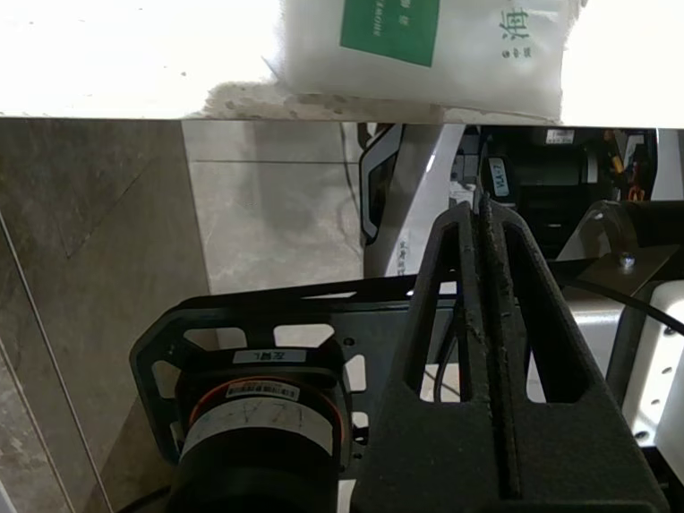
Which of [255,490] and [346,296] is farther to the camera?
[346,296]

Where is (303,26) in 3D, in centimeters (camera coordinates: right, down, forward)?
(-1.1, -7.2, 18.5)

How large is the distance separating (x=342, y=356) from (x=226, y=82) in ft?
0.628

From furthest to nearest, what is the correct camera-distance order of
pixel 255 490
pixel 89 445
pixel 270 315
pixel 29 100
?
pixel 89 445
pixel 270 315
pixel 255 490
pixel 29 100

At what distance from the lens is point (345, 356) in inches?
13.62

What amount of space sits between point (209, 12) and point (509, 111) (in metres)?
0.102

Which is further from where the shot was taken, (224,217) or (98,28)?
(224,217)

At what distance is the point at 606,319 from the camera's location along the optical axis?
32.1 cm

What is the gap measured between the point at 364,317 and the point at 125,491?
0.699 meters

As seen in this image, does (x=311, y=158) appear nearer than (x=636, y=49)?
No

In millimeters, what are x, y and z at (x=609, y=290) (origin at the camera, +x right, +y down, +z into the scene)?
(158, 20, 324)

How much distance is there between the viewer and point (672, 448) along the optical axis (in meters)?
0.365

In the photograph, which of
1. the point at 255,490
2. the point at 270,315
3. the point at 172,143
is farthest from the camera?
the point at 172,143

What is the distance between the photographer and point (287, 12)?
18.3 cm

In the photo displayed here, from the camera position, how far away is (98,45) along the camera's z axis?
193mm

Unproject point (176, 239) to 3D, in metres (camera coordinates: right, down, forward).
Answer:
(-0.303, -0.032, 1.147)

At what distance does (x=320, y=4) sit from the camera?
0.181 meters

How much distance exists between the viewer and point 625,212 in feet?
1.404

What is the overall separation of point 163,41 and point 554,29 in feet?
0.409

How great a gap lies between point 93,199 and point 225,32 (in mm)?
670

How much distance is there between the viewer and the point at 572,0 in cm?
17.5

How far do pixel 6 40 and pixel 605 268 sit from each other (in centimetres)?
32.0

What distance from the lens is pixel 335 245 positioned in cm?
132.0
